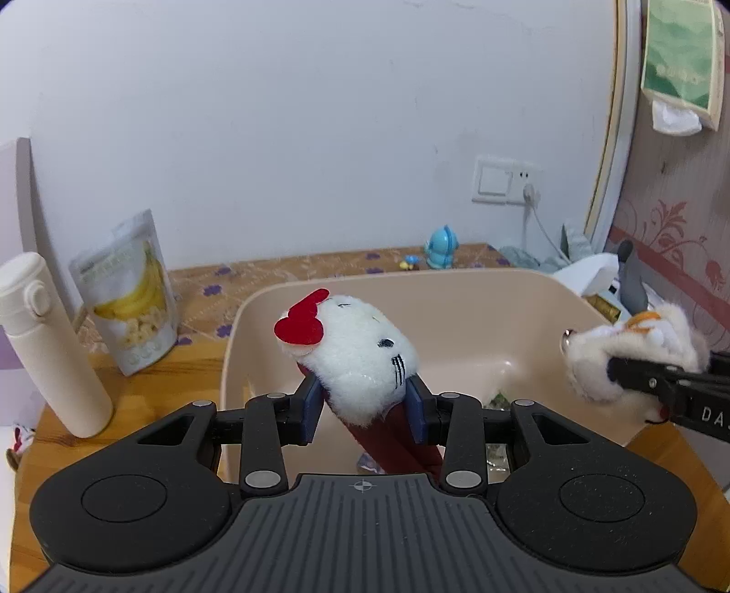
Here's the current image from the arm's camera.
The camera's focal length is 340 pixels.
Query: Can you tell me whether the banana snack pouch at pixel (128, 292) or the spot at pixel (293, 563) is closer to the camera? Reply in plain English.
Result: The banana snack pouch at pixel (128, 292) and the spot at pixel (293, 563) differ in depth, and the closer of them is the spot at pixel (293, 563).
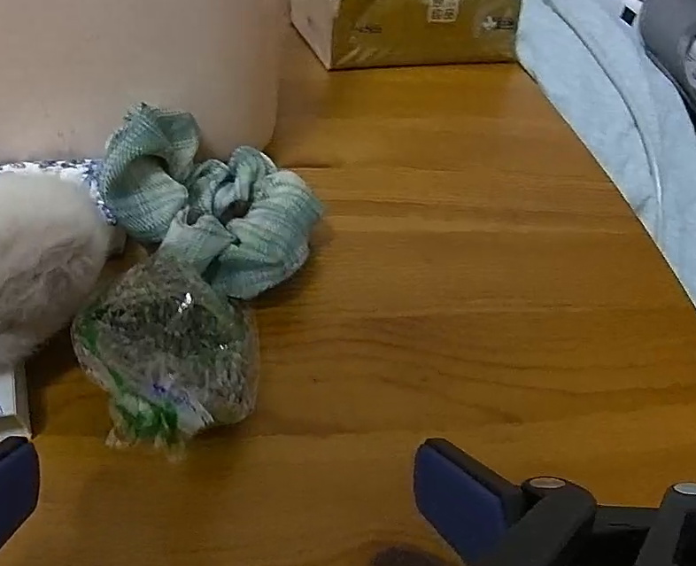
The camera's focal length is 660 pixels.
Query: Can you tell me whether the spot at pixel (346, 152) or the gold tissue box at pixel (408, 3) is closer to the camera? Reply in plain English.
Result: The spot at pixel (346, 152) and the gold tissue box at pixel (408, 3) differ in depth, and the closer of them is the spot at pixel (346, 152).
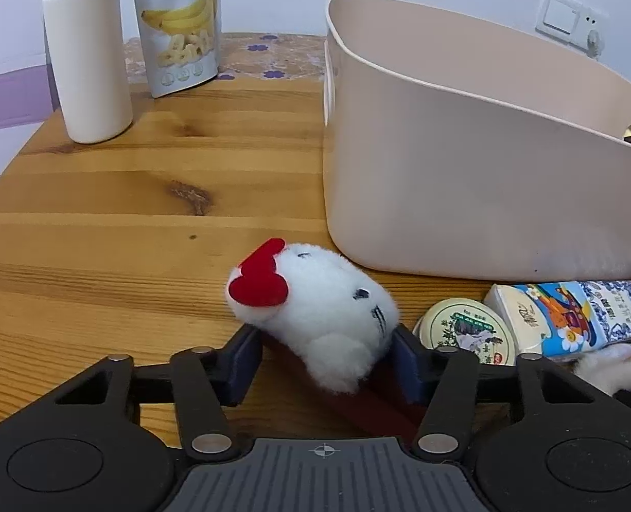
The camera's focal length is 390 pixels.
Query: Can you tell me whether the spot at pixel (113, 227) or the cat plush at pixel (322, 315) is closer to the camera? Reply in plain English.
Result: The spot at pixel (113, 227) and the cat plush at pixel (322, 315) differ in depth, and the closer of them is the cat plush at pixel (322, 315).
